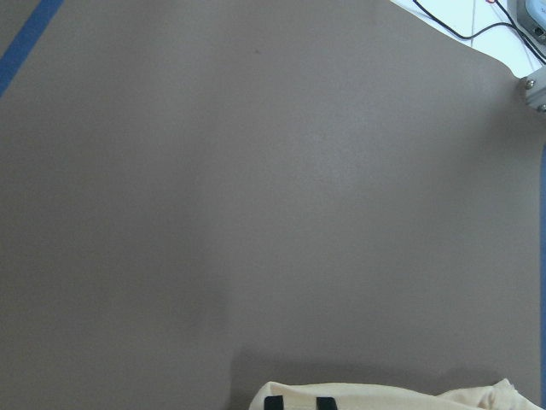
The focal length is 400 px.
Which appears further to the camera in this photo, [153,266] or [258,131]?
[258,131]

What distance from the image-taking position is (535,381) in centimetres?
28.6

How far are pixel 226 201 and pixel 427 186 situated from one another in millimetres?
160

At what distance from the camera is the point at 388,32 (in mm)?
333

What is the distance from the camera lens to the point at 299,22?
298 millimetres

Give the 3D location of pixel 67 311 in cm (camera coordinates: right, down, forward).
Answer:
(-9.8, 4.9, 18.8)

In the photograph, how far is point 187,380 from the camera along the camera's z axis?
199 millimetres

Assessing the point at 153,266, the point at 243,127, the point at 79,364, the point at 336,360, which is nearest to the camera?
the point at 79,364

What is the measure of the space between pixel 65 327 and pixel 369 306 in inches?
6.77

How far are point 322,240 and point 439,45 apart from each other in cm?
22.5

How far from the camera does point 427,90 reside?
0.331m

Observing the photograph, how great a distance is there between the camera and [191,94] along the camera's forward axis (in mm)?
246

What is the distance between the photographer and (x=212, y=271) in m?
0.220

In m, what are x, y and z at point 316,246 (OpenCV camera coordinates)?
(0.027, 0.025, 0.250)

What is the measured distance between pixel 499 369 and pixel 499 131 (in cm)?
20.1

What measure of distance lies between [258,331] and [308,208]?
82 mm

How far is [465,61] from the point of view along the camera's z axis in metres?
0.359

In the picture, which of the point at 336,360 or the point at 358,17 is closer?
the point at 336,360

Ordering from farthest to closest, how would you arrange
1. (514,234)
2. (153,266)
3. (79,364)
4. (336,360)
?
1. (514,234)
2. (336,360)
3. (153,266)
4. (79,364)

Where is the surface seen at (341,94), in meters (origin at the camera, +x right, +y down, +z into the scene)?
(0.051, -0.084, 0.294)

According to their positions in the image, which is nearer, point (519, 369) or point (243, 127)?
point (243, 127)

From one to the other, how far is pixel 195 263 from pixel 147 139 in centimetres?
7.6

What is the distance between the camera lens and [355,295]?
0.250m
